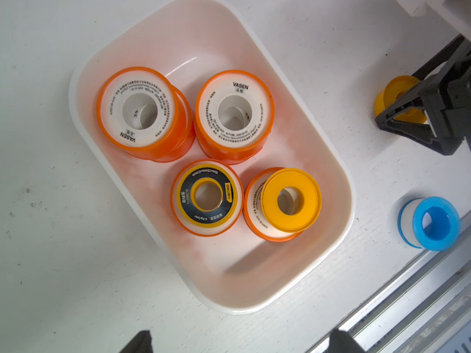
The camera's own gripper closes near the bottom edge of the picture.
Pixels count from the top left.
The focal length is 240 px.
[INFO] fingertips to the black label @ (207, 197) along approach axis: 14.7 centimetres
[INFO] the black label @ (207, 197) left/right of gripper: left
